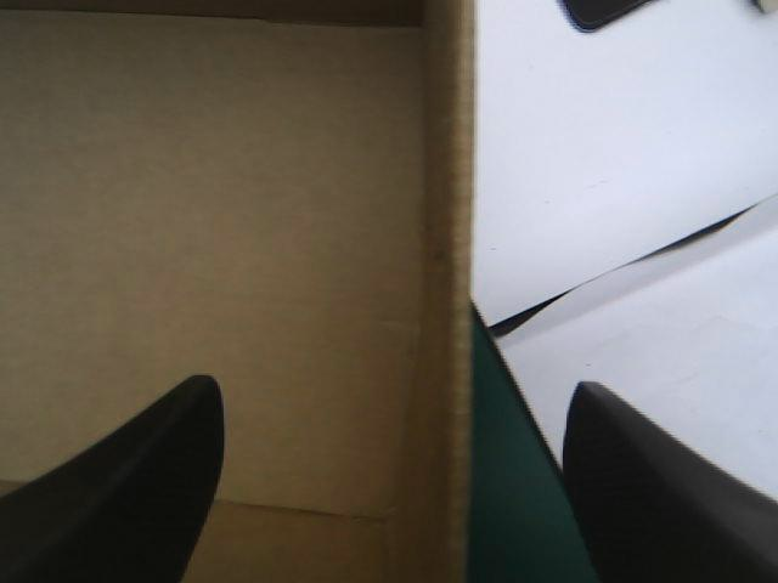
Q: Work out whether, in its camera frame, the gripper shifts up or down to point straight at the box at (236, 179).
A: up
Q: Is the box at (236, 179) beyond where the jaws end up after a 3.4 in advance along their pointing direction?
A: Yep.
